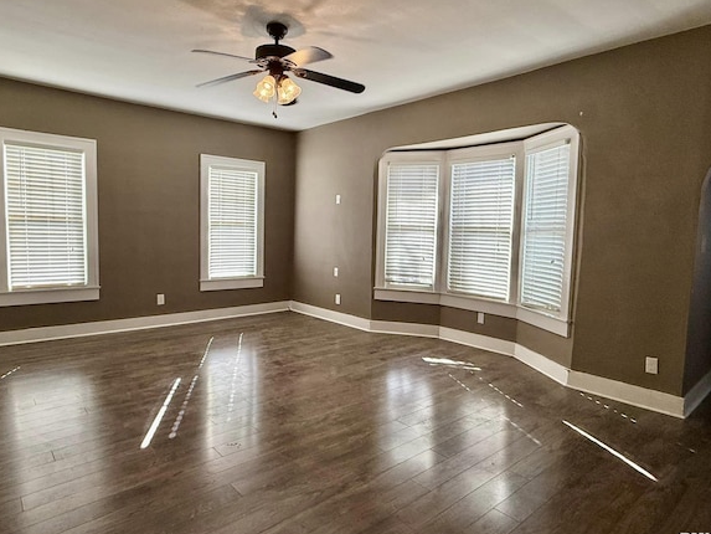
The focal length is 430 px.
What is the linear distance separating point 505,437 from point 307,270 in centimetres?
425

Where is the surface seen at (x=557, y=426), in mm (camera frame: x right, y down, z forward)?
(1418, 1117, 3073)

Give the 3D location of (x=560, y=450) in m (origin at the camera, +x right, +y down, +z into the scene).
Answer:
(1.28, 1.15, 2.75)

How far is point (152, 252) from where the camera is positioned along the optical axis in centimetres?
543

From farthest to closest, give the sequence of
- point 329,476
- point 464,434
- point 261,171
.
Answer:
point 261,171 → point 464,434 → point 329,476

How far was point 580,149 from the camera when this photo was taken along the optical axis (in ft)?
12.3

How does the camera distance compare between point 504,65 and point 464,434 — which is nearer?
point 464,434

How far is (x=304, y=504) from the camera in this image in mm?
2121

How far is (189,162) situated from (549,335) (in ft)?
15.8

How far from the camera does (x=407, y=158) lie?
536 centimetres

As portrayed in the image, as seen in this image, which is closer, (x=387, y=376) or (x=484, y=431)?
(x=484, y=431)

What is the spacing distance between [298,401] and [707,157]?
345 centimetres

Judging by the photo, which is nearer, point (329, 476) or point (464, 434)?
point (329, 476)

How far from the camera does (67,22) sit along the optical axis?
2999 millimetres

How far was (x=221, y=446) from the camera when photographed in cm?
263

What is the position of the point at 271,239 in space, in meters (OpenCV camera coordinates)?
(-1.32, -0.44, 6.59)

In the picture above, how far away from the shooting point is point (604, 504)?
87.4 inches

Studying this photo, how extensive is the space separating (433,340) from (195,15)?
4115 mm

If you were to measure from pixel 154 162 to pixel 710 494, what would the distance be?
5.94 metres

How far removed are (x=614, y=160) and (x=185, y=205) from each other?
4894 millimetres

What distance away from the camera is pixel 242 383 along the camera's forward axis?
368 centimetres

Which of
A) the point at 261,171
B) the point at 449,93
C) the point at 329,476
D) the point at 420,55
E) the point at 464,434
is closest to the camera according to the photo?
the point at 329,476

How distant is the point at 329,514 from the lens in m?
2.06
